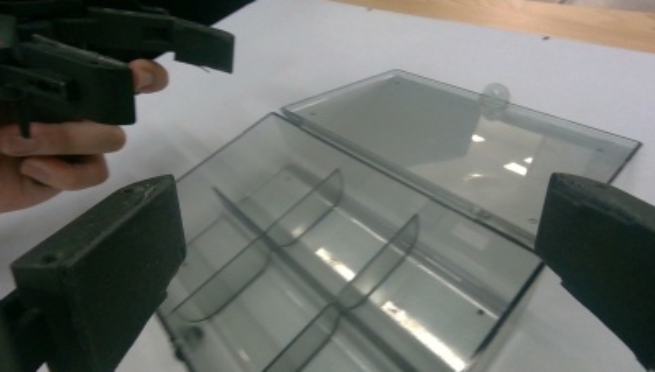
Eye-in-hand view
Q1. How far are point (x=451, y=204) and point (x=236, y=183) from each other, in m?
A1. 0.154

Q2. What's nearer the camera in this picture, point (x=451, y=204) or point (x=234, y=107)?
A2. point (x=451, y=204)

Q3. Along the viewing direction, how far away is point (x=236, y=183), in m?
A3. 0.269

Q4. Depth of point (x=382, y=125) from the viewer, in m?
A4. 0.275

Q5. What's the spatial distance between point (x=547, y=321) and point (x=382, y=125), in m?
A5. 0.168

